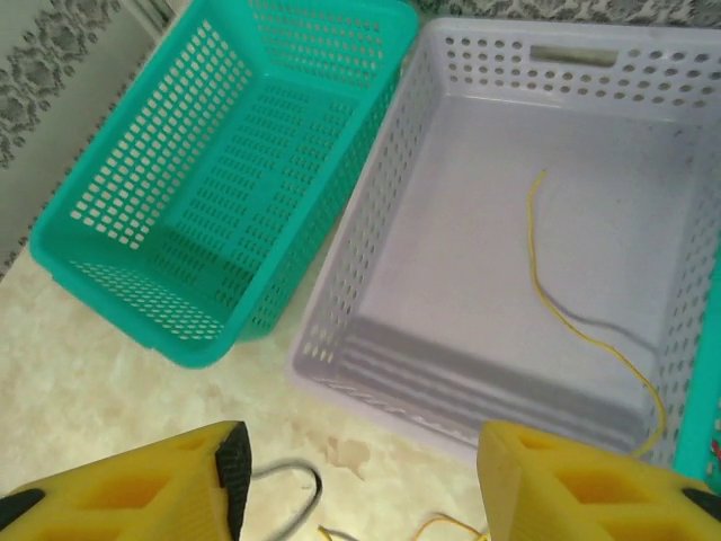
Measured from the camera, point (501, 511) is 3.1 in away.
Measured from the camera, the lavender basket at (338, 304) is 14.5 in away.
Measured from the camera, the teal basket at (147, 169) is 18.7 in away.
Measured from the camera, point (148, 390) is 17.6 in away.
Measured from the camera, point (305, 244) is 15.4 in away.
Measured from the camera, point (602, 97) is 15.2 in away.
